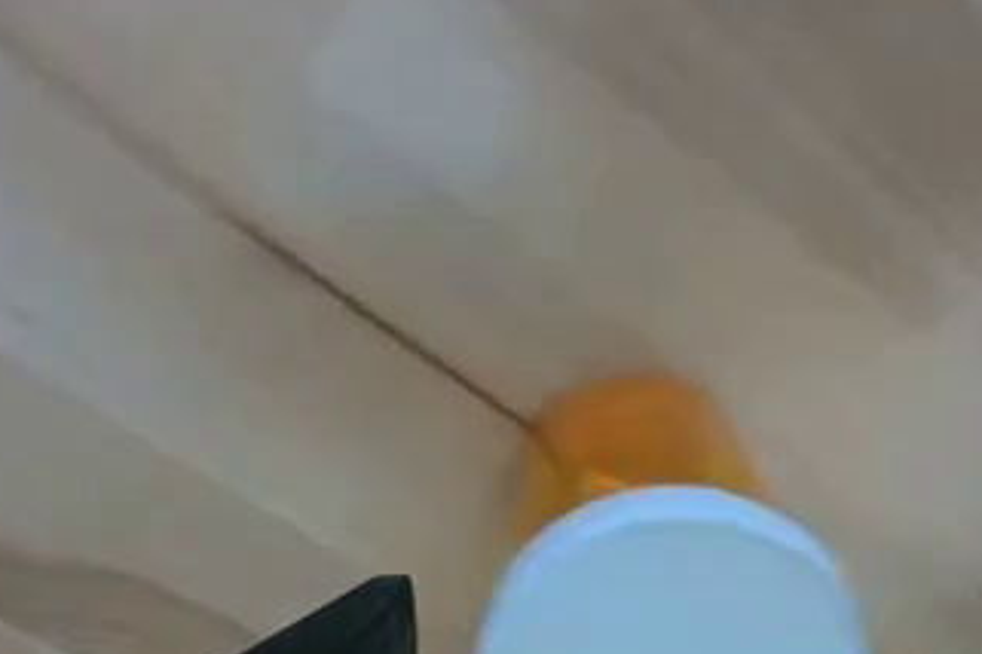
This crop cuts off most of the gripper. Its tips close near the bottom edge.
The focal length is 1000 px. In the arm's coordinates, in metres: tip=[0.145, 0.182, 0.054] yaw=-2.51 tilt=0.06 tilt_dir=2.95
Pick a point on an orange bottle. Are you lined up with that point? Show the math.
Orange bottle: at (671, 649)
Spot straight below the gripper: (731, 625)
Gap right in the image ≈ -0.006 m
Gap up in the image ≈ 0.000 m
Image right, in the arm's axes = (cos(yaw), sin(yaw)) = (cos(-2.51), sin(-2.51)) = (-0.807, -0.590)
Image up, in the arm's axes = (-sin(yaw), cos(yaw)) = (0.590, -0.807)
Move = gap right × image right + gap up × image up = -0.006 × (-0.807, -0.590) + 0.000 × (0.590, -0.807) = (0.005, 0.004) m
Goal = tip + move = (0.145, 0.182) + (0.005, 0.004) = (0.150, 0.186) m
Distance to move = √(0.005² + 0.004²) = 0.006 m
Lined up (within 0.02 m)? 0.006 < 0.02, so yes
